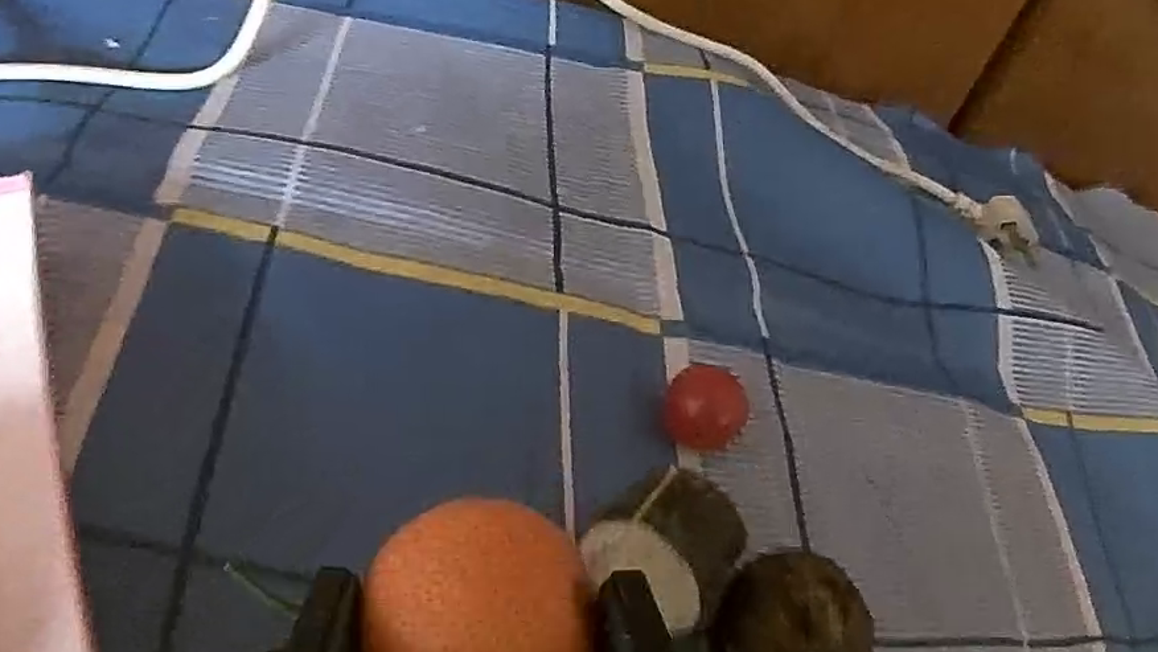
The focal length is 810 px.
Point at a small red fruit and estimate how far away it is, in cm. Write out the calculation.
Pixel: (706, 401)
Opposite edges: (706, 364), (706, 451)
Span in pixels = 451 − 364 = 87 px
Real span ≈ 2.6 cm
Depth = focal length × real span ÷ span in pixels = 810 × 2.6 ÷ 87 = 24.2 cm
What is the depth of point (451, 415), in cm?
22.8
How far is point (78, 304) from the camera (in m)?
0.215
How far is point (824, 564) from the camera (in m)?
0.201
